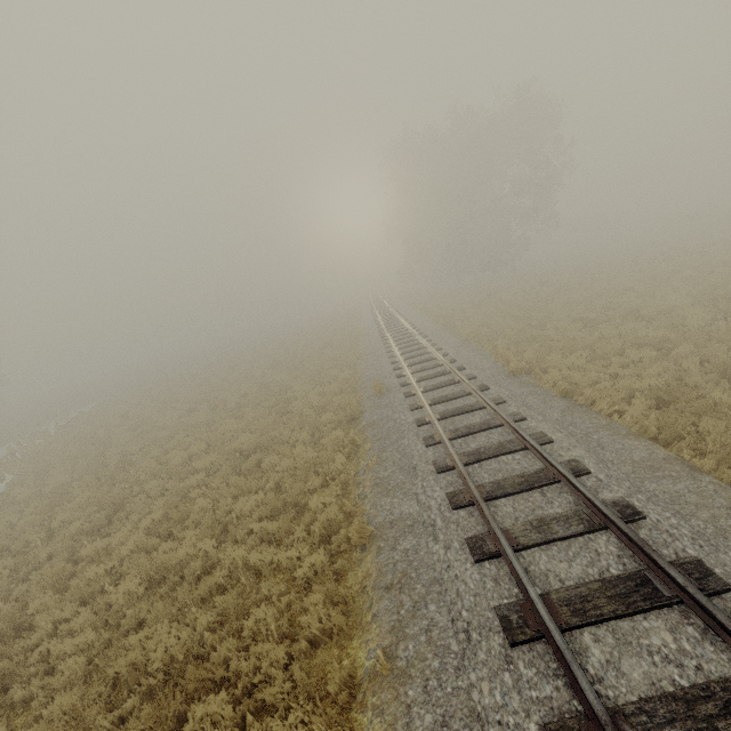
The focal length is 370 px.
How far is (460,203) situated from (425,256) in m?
6.62

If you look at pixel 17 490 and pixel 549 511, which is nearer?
pixel 549 511

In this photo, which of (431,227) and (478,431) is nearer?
(478,431)

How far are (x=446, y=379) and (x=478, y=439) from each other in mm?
4666

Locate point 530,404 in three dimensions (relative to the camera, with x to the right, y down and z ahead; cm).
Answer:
(439, 105, 971)

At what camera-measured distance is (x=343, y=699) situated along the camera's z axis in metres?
4.42

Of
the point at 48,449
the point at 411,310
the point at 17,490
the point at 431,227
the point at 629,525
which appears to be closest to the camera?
the point at 629,525

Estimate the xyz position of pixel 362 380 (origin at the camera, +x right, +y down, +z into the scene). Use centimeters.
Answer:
(-13, 70, 1669)

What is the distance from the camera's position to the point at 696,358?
1000 centimetres

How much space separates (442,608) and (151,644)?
4.54 metres

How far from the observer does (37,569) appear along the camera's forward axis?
9547 millimetres

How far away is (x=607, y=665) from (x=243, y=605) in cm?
568

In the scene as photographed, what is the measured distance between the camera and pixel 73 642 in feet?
20.6

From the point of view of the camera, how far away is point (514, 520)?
19.2ft

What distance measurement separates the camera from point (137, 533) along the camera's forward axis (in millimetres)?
9109

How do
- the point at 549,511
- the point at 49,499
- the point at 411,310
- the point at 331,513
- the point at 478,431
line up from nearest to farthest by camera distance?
1. the point at 549,511
2. the point at 331,513
3. the point at 478,431
4. the point at 49,499
5. the point at 411,310

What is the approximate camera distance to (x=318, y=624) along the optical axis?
17.9 ft

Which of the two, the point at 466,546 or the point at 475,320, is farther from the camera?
the point at 475,320

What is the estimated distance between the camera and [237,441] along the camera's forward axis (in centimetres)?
1373
